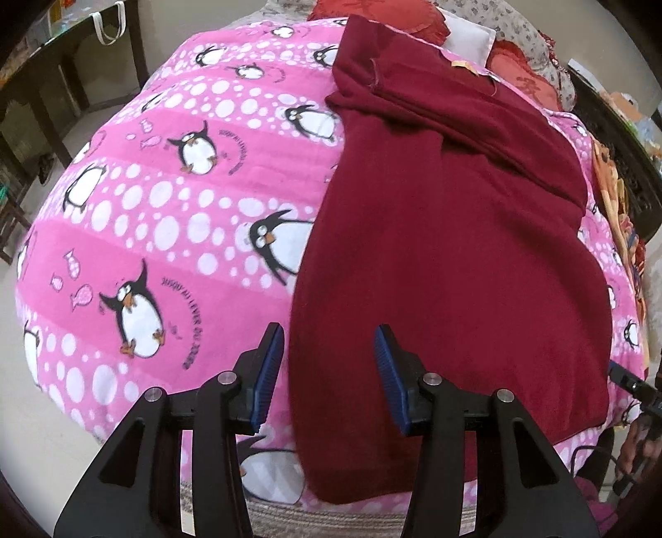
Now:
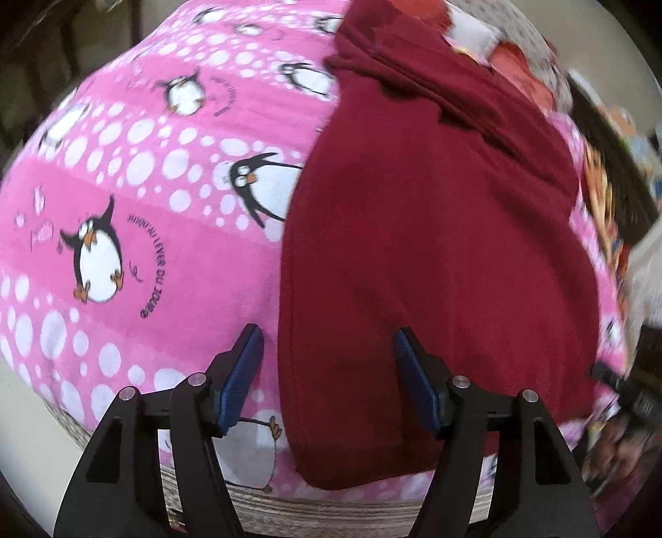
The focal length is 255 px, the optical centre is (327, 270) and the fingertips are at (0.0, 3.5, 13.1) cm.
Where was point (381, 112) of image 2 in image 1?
[386, 152]
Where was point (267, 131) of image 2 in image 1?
[279, 187]
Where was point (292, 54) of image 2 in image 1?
[295, 96]
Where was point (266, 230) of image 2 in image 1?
[287, 287]
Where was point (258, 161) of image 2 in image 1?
[275, 220]
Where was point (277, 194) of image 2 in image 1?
[294, 252]
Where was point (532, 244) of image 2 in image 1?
[536, 259]
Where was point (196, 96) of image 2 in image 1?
[208, 154]
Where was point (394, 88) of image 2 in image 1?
[397, 122]
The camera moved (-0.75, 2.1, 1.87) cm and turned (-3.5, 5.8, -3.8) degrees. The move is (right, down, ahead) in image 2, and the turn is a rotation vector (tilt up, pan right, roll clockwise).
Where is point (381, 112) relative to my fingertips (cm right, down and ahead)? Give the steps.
Match in image 1: (386, 152)
Lens distortion: too large to triangulate
Estimated depth ≈ 17.6 cm
Right of the camera ≈ 4.4 cm
Down from the camera ≈ -12.9 cm
Offset = (right, down, depth) - fingertips = (4.4, -12.9, 17.6) - (0.0, 3.5, 13.1) = (4.4, -16.4, 4.5) cm
Between the fingers? no
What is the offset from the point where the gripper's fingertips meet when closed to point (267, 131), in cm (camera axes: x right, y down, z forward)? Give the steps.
Match in image 1: (279, 187)
Lens distortion: too large to triangulate
Estimated depth ≈ 15.8 cm
Right of the camera ≈ -4.3 cm
Down from the camera ≈ -9.8 cm
Offset = (right, down, depth) - fingertips = (-4.3, -9.8, 15.8) - (0.0, 3.5, 13.1) = (-4.3, -13.3, 2.7) cm
Between the fingers? no
